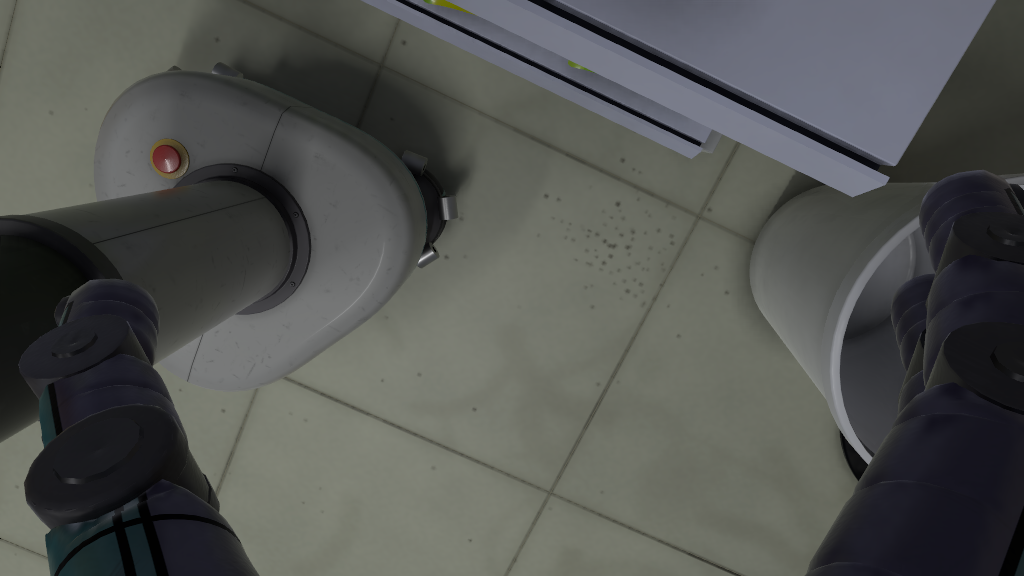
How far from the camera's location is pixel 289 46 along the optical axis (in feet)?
3.256

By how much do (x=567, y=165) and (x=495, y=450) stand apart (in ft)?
1.661

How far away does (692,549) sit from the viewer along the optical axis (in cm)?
117.6

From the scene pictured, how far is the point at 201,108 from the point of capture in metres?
0.766

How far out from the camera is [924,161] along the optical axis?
99.5 cm

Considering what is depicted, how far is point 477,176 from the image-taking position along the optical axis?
1029 mm

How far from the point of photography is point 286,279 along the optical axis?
2.618 feet

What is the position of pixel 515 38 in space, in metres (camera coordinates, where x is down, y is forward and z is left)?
(-0.323, 0.845, -0.005)

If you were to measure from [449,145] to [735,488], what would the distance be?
2.509 ft

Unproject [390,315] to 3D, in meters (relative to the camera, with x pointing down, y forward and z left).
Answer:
(0.046, 1.091, 0.203)

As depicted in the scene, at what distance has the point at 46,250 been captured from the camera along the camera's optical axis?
449mm

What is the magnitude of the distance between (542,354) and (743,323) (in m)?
0.334

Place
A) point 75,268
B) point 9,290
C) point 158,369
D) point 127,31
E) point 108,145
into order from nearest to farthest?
point 9,290 → point 75,268 → point 108,145 → point 127,31 → point 158,369

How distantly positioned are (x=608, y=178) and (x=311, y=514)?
800 millimetres

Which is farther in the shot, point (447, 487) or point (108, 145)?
point (447, 487)

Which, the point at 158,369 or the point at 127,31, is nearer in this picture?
the point at 127,31

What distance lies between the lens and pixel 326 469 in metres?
1.167

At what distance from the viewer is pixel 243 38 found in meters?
0.992

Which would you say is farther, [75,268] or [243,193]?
[243,193]

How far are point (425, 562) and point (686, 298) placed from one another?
67.7cm

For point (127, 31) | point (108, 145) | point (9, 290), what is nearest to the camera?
point (9, 290)

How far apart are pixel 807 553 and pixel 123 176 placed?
123.2 cm

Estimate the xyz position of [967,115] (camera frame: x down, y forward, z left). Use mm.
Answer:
(-258, 976, -682)
